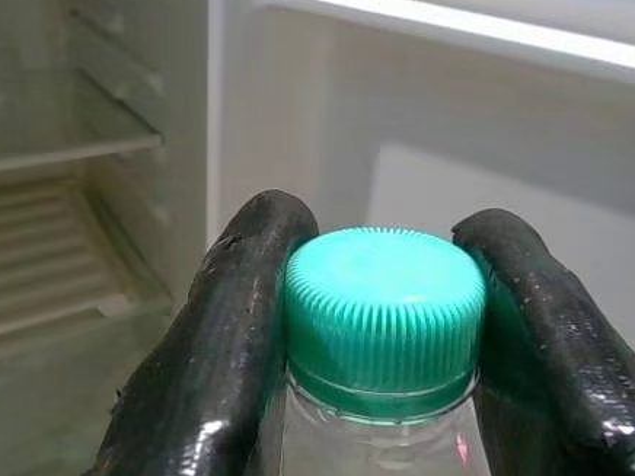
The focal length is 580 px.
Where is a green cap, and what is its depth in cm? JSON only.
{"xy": [383, 303], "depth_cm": 7.2}
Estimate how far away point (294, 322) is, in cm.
7.6
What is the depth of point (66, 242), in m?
0.616
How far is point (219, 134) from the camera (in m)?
0.299
